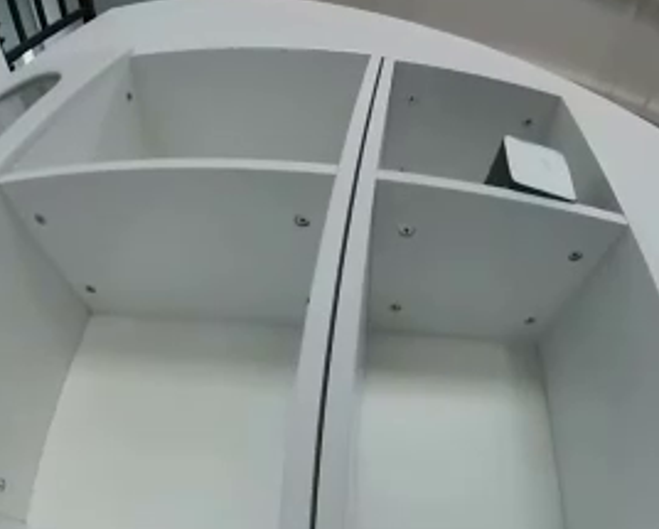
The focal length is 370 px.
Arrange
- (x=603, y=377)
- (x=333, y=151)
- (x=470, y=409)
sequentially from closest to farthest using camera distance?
(x=603, y=377), (x=470, y=409), (x=333, y=151)

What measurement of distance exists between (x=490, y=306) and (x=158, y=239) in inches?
15.45

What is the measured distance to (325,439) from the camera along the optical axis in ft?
0.601

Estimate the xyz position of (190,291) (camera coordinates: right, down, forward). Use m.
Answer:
(-0.176, 0.029, 0.487)

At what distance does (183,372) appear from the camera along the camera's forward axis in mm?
481

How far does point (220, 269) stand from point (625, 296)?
438 millimetres

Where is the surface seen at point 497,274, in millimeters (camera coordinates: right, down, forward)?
(183, 5, 387)

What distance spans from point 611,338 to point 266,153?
0.615 m

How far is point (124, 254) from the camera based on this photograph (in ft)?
1.474

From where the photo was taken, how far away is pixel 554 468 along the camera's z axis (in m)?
0.349

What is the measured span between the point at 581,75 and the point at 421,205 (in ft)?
16.959

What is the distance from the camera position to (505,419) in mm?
404

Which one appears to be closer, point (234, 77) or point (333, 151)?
point (234, 77)

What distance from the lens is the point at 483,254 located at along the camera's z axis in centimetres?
37.0

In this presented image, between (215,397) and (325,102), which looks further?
(325,102)

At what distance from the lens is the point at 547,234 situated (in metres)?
0.335

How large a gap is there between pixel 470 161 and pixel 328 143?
0.795 ft

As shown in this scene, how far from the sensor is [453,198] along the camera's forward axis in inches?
12.98

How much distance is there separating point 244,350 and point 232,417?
0.091m

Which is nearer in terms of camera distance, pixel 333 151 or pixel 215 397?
pixel 215 397

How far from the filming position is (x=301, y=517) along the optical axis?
15.7cm

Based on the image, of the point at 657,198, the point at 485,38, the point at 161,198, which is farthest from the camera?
the point at 485,38

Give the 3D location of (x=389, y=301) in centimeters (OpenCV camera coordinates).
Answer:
(7.1, 4.3, 45.1)
